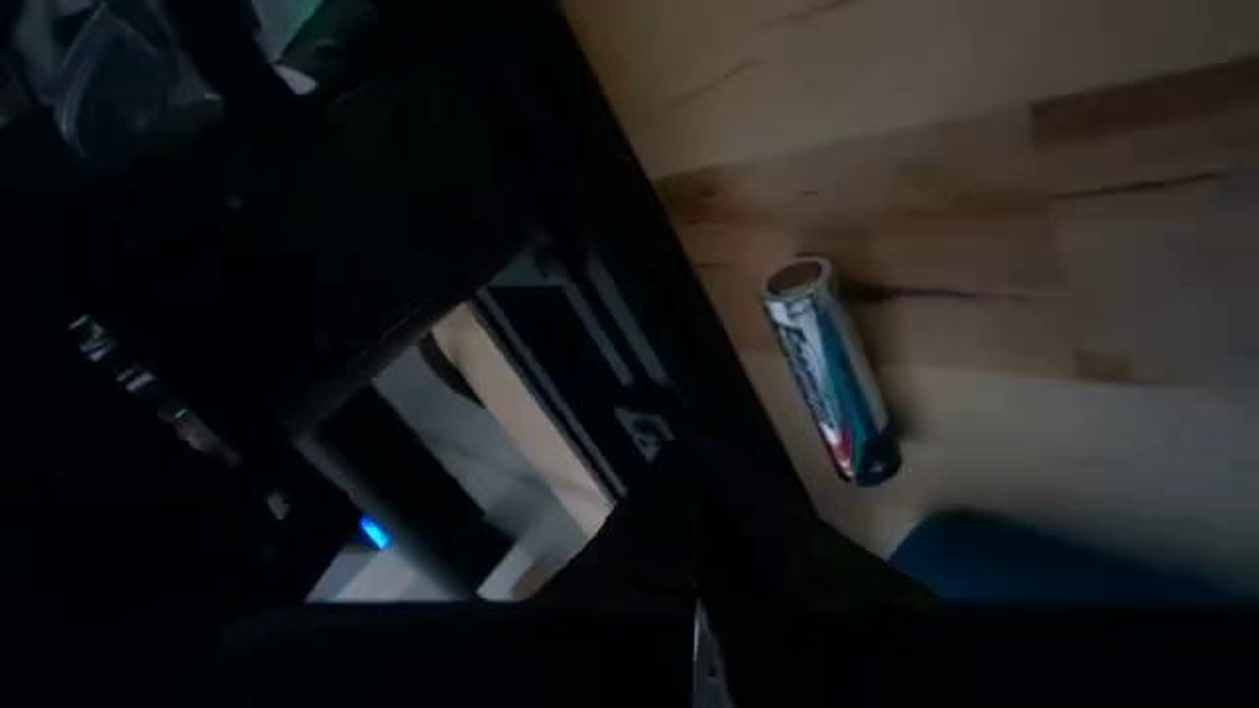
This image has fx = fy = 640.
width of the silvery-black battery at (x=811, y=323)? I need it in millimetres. 13 millimetres
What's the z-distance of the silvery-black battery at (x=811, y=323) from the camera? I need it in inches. 4.4 inches
